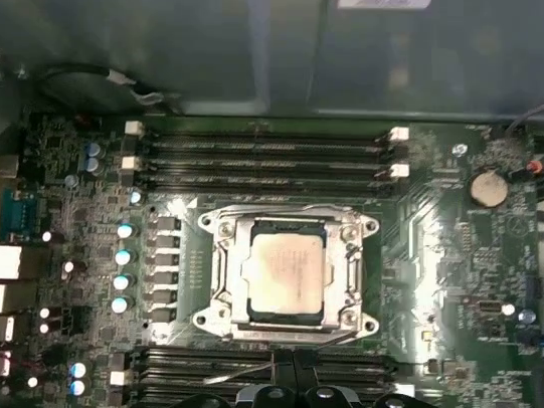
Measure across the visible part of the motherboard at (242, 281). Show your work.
Physical size ~ 29.1 cm
Endpoints: (34, 281), (540, 281)
Size in the image = 540 - 34 = 506 px
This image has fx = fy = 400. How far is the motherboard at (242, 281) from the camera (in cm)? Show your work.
Distance = focal length * physical size / size in the image = 400 * 29.1 / 506 = 23.0 cm
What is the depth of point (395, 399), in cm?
10.8
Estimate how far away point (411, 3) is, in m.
0.134
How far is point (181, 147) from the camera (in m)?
0.238
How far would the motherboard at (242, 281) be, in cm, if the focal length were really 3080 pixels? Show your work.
Distance = focal length * physical size / size in the image = 3080 * 29.1 / 506 = 177.1 cm
